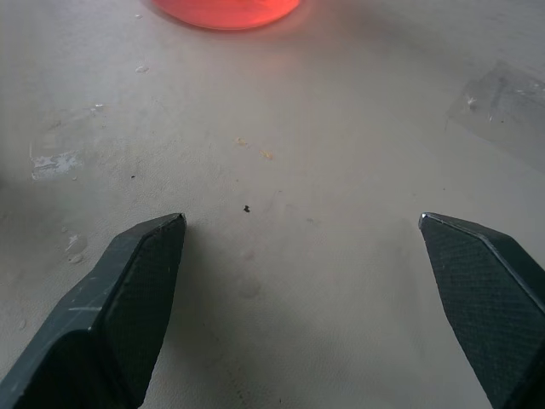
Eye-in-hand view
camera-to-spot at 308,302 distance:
0.096 metres.
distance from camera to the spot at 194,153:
0.116 metres.
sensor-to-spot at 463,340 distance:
0.078 metres.
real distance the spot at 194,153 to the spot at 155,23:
0.072 metres.
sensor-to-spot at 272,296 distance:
0.096 metres.
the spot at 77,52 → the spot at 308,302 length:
0.131 metres.
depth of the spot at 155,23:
0.144 metres.
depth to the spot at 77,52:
0.133 metres.
